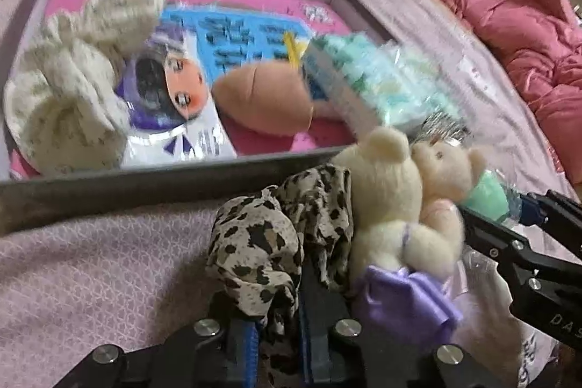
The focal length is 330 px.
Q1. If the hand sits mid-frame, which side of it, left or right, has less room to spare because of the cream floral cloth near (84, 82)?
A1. left

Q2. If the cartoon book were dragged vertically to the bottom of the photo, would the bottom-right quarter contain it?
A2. no

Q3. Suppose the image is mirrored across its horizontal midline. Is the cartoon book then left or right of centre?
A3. left

